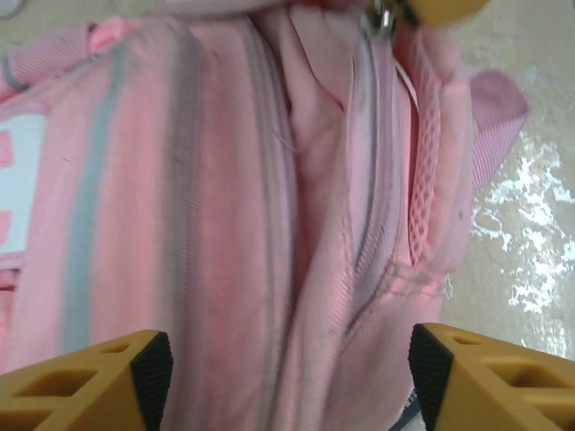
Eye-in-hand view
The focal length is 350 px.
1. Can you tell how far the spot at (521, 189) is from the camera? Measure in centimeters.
22 centimeters
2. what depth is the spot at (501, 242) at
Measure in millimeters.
218 millimeters
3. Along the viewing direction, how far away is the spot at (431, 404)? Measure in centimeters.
8 centimeters
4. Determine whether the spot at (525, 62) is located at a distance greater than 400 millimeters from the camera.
Nope
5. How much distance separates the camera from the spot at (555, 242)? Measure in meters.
0.21 meters
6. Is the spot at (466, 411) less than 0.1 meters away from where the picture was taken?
Yep
